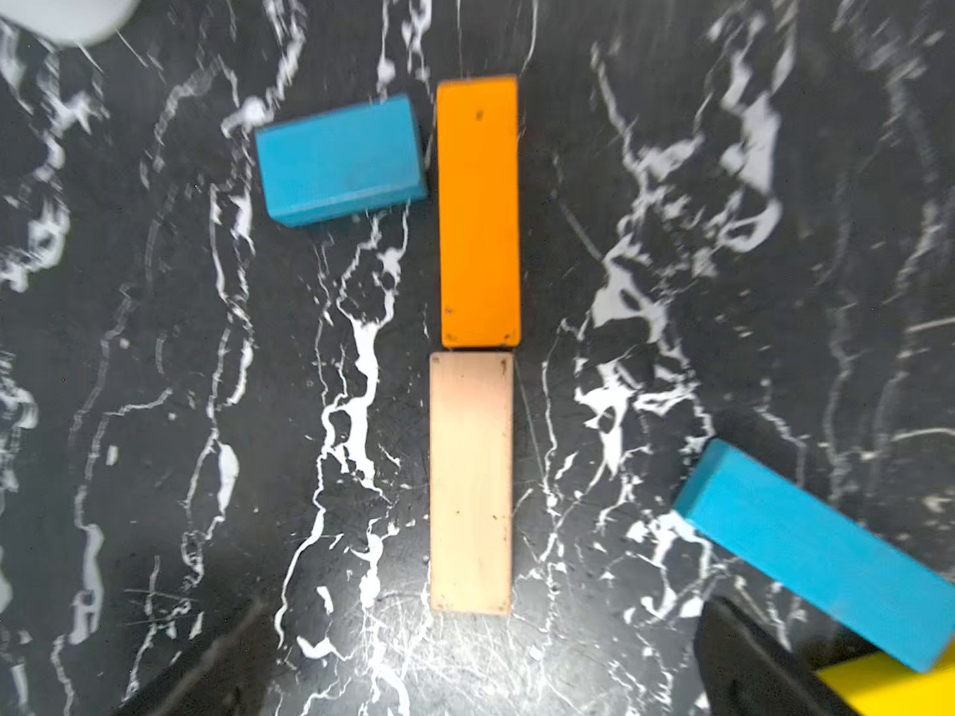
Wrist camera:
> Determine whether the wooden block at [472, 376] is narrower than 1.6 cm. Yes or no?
no
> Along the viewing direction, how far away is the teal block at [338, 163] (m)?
0.173 m
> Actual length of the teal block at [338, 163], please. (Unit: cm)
6.3 cm
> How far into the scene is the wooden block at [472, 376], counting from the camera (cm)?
16.9 cm
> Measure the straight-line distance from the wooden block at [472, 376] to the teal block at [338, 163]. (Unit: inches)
3.7 in
